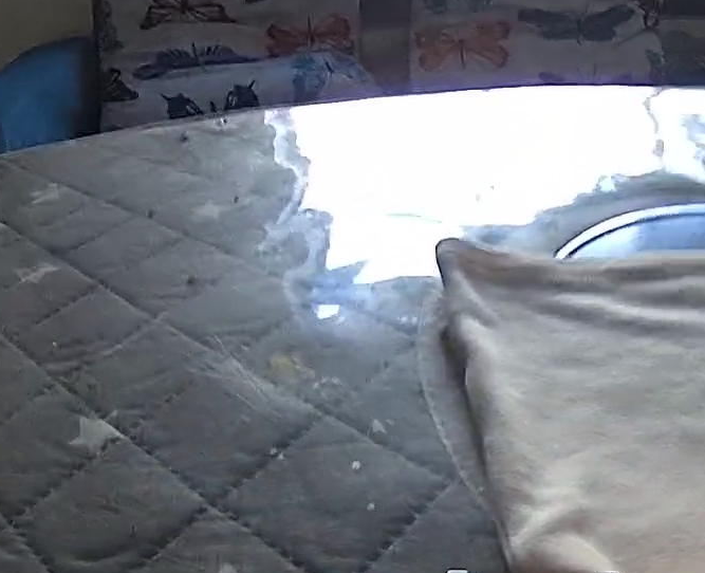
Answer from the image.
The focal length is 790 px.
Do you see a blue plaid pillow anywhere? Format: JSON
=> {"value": false}
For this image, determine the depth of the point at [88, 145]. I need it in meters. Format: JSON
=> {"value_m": 0.583}
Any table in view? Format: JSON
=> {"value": true}
